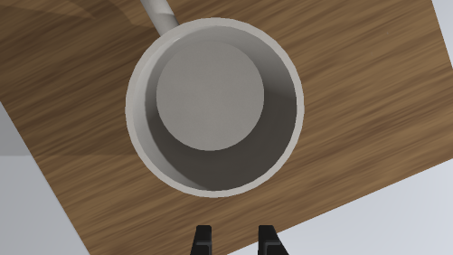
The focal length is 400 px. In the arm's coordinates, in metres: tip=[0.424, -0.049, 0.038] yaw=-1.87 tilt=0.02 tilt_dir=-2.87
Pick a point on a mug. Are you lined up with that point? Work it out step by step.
Mug: pixel (211, 100)
Spot straight below the gripper: (220, 164)
Gap right in the picture ≈ -0.006 m
Gap up in the picture ≈ 0.043 m
Picture right, in the arm's axes = (cos(yaw), sin(yaw)) = (cos(-1.87), sin(-1.87)) = (-0.295, -0.956)
Picture up, in the arm's axes = (-sin(yaw), cos(yaw)) = (0.956, -0.295)
Move = gap right × picture right + gap up × picture up = -0.006 × (-0.295, -0.956) + 0.043 × (0.956, -0.295) = (0.043, -0.007) m
Goal = tip + move = (0.424, -0.049) + (0.043, -0.007) = (0.467, -0.056) m
Length of the move = √(0.043² + (-0.007)²) = 0.044 m
Lined up (within 0.02 m)? 0.044 ≥ 0.02, so no
